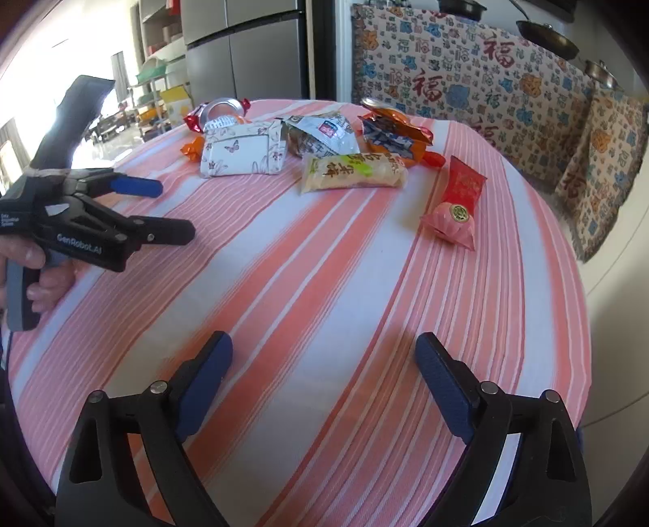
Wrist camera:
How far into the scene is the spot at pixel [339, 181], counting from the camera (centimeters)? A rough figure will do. About 19 cm from the camera.
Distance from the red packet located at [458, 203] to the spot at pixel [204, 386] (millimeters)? 183 mm or so.
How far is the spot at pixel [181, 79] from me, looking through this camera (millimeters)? Its depth is about 1180 mm.
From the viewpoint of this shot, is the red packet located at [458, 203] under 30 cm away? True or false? True.
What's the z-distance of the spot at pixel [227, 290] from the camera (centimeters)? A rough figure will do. Somewhere near 14 cm.
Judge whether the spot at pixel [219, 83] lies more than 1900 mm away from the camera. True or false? False.
